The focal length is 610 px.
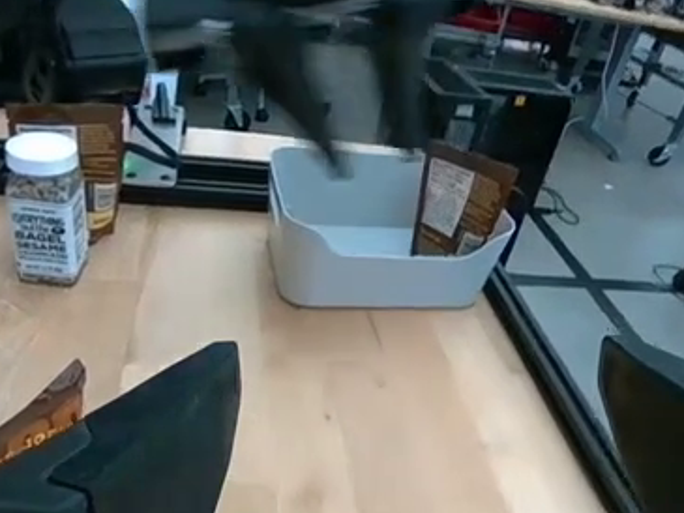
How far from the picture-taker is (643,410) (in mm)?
87

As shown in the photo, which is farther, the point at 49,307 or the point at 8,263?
the point at 8,263

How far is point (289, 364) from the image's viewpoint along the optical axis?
0.44 metres

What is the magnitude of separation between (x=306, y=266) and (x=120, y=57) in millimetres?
230

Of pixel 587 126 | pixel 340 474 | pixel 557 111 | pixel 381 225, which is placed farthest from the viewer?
pixel 587 126

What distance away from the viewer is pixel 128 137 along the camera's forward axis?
24.28 inches

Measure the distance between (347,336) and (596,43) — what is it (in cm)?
387.8

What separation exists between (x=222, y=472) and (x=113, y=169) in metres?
0.43

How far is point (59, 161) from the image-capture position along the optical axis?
413 mm

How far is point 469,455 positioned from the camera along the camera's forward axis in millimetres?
395

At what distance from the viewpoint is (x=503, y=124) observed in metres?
2.36

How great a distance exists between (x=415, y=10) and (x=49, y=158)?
26.6 cm

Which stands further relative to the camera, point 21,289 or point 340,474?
point 21,289

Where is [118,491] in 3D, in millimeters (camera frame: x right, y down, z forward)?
(-24, 25, 64)

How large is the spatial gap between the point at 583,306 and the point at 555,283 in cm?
13.4

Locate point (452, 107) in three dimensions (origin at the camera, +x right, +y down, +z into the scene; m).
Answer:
(0.388, -0.520, 2.111)

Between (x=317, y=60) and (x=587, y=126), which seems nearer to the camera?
(x=317, y=60)

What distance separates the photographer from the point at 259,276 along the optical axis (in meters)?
0.52

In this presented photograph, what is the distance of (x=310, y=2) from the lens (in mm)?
282

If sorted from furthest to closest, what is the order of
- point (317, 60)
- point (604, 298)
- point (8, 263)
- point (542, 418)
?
point (604, 298) → point (8, 263) → point (542, 418) → point (317, 60)

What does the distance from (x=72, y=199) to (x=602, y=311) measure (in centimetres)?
200.8

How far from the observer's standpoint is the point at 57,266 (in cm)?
45.2

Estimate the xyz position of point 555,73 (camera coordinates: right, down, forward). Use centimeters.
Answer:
(147.0, -125.4, 412.2)
